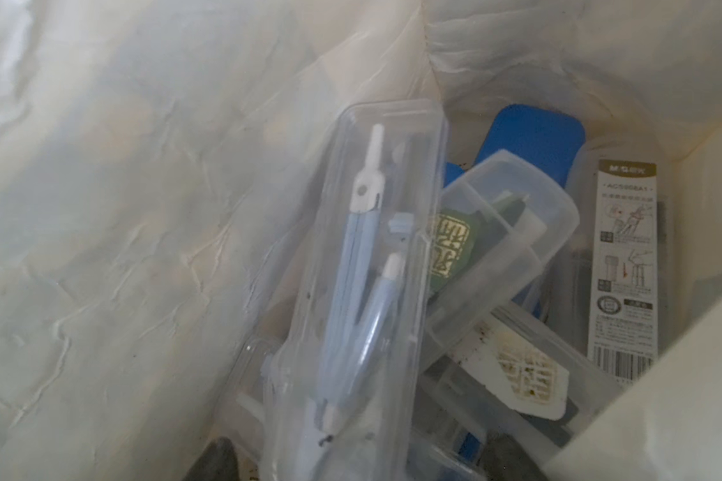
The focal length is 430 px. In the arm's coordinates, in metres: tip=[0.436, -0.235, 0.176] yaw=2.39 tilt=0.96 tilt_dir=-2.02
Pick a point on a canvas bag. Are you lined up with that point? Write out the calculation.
Canvas bag: at (18, 168)
Going straight down, the gripper lands at: (448, 446)
Gap right in the picture ~ -0.047 m
Gap up in the picture ~ 0.049 m
Picture right, in the arm's axes = (cos(yaw), sin(yaw)) = (cos(2.39), sin(2.39)) = (-0.731, 0.683)
Picture up, in the arm's axes = (-sin(yaw), cos(yaw)) = (-0.683, -0.731)
Move = gap right * picture right + gap up * picture up = -0.047 * (-0.731, 0.683) + 0.049 * (-0.683, -0.731) = (0.001, -0.068) m
Target = tip + move = (0.436, -0.235) + (0.001, -0.068) = (0.437, -0.303) m
Length of the move = sqrt(0.001**2 + (-0.068)**2) = 0.068 m
Lined up (within 0.02 m)? 0.068 >= 0.02, so no
